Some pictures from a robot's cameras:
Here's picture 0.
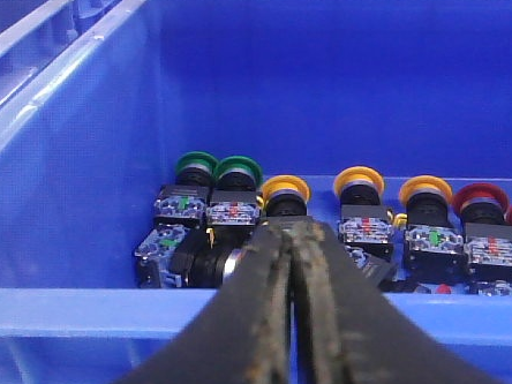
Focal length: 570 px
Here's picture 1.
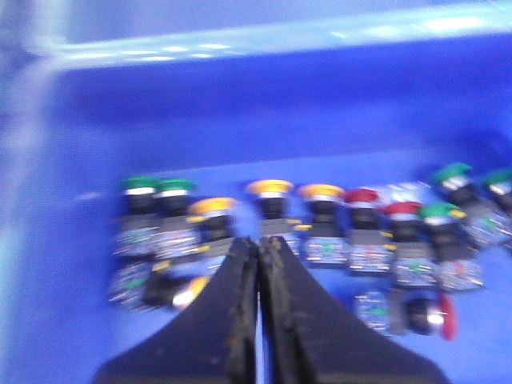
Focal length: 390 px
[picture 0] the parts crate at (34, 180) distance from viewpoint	239mm
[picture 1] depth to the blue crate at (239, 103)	312mm
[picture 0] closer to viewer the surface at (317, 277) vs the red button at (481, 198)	The surface at (317, 277)
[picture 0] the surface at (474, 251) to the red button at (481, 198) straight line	51mm
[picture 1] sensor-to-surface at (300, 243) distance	351mm
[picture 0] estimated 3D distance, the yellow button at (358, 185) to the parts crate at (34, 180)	236mm
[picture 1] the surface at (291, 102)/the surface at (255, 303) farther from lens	The surface at (291, 102)
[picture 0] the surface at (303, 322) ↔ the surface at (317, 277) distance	11mm
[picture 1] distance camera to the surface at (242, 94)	304mm
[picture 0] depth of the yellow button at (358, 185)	408mm
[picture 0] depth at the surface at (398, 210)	430mm
